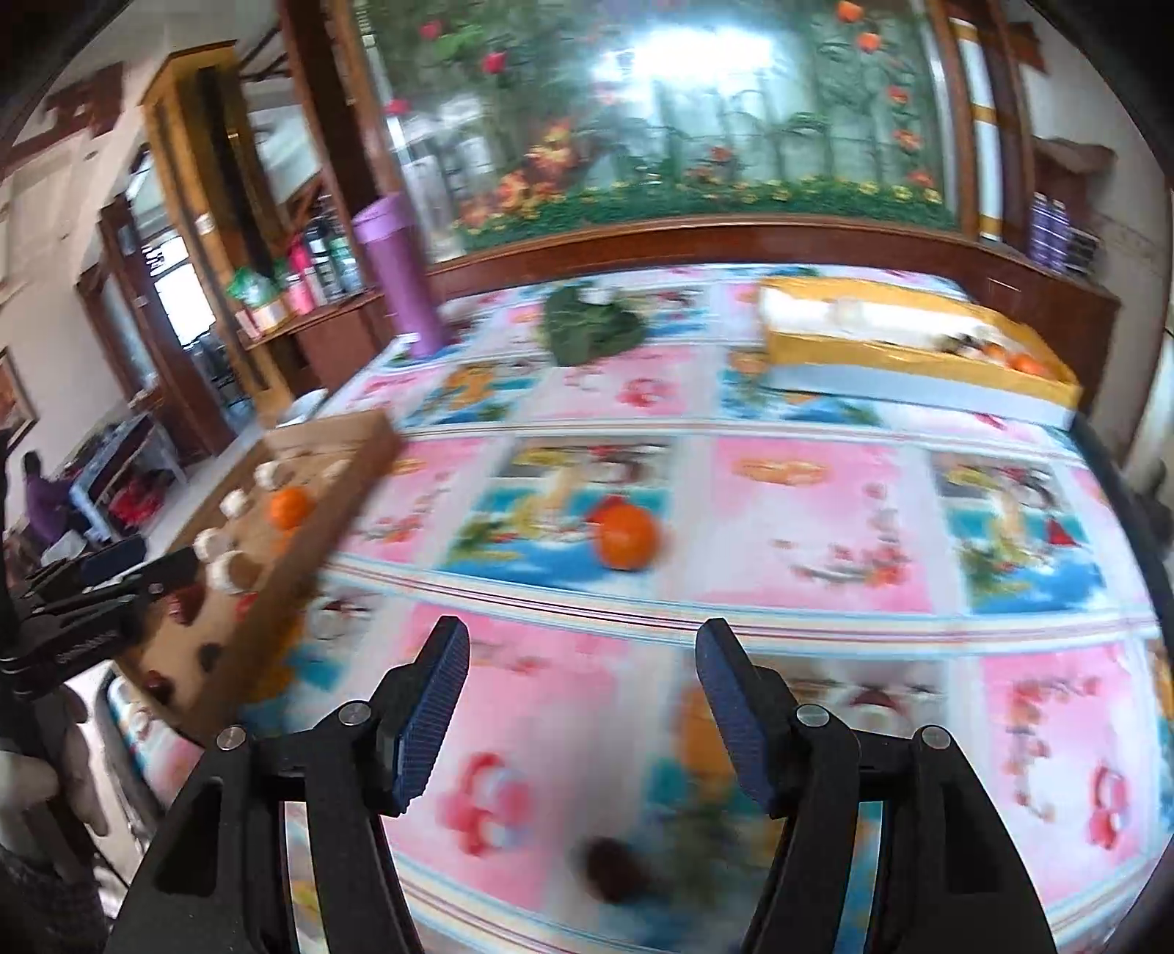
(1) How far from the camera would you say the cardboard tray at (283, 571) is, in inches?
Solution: 9.5 in
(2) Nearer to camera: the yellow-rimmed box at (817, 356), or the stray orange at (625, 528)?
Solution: the stray orange
